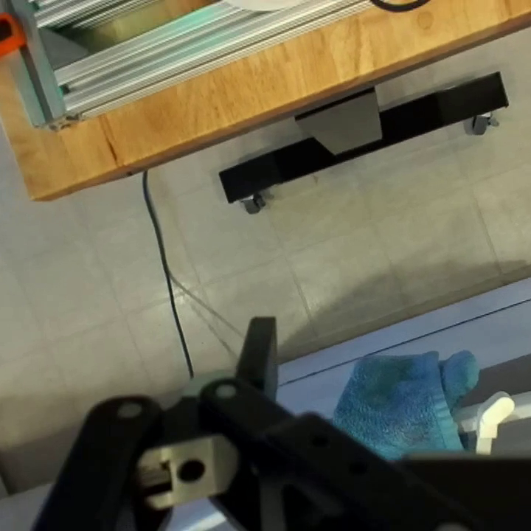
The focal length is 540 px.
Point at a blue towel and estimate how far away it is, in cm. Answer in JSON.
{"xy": [405, 389], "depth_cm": 54.9}
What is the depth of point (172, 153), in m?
0.541
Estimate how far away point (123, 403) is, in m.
0.108
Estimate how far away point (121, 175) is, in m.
0.568
